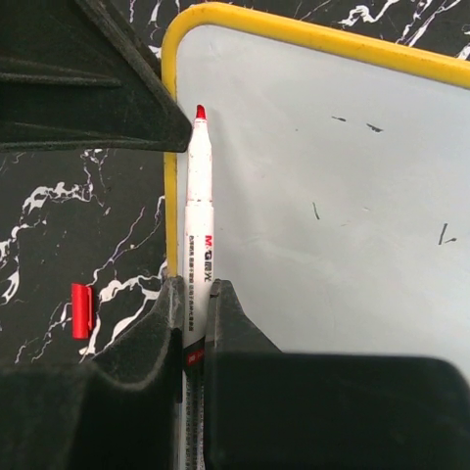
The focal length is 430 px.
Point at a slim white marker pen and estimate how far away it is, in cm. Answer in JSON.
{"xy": [198, 240], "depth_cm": 13.6}
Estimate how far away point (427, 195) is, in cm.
13.7
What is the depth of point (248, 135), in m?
0.165
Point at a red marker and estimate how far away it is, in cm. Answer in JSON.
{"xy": [80, 291], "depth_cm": 32.3}
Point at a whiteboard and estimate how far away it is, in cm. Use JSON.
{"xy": [426, 201], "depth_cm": 13.9}
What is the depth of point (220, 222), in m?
0.207
